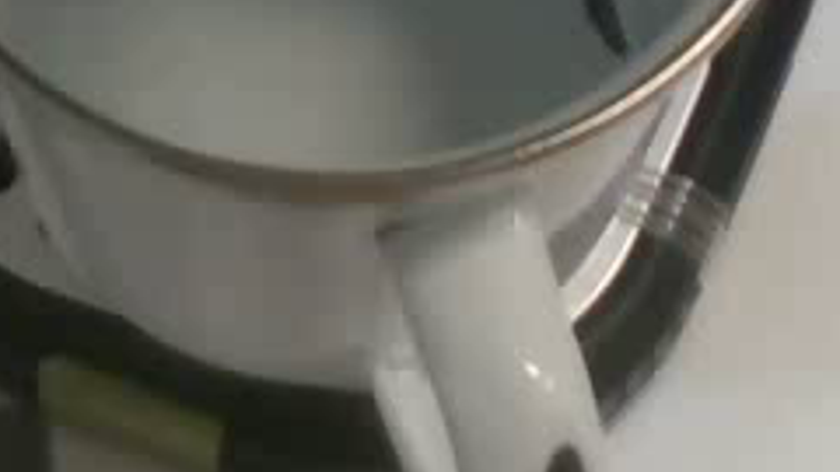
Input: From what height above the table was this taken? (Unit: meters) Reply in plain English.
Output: The camera is at 0.262 metres.
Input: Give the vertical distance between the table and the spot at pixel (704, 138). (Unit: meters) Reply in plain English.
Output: It's 0.022 metres up.
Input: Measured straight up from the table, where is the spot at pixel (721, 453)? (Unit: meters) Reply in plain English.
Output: Its height is 0.000 metres.
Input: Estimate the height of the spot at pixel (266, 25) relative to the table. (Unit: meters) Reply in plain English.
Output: It's 0.017 metres up.
